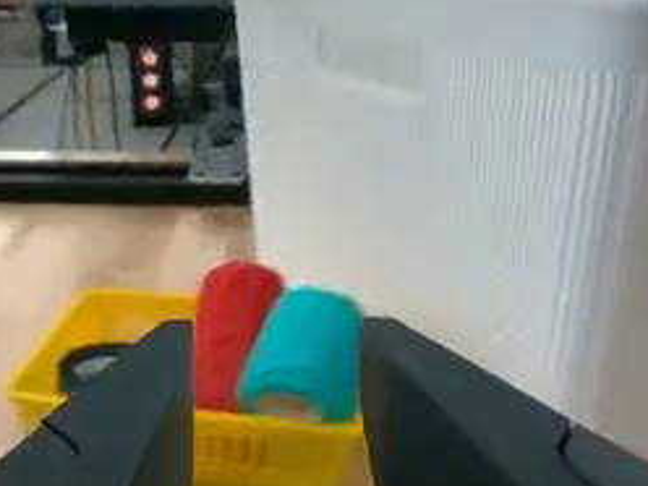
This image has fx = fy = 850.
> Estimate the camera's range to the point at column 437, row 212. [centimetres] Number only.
40.1
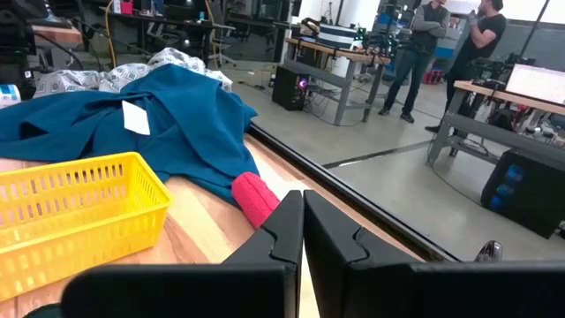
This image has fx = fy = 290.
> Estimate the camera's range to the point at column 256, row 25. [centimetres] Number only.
509.3
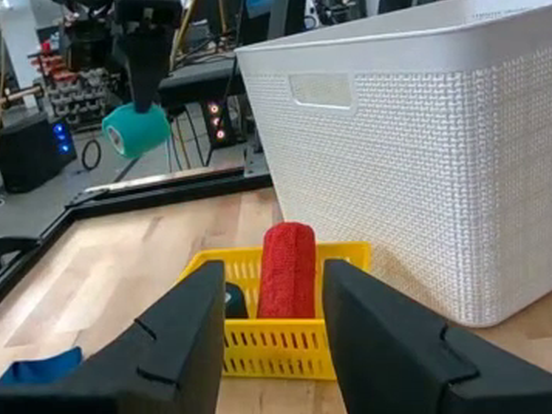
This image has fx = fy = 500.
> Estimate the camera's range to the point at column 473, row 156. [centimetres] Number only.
32.8
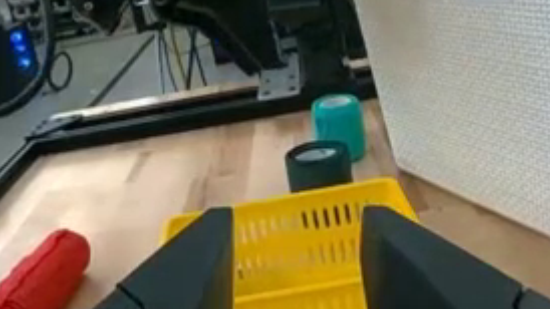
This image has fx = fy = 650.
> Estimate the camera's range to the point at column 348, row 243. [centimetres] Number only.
43.3
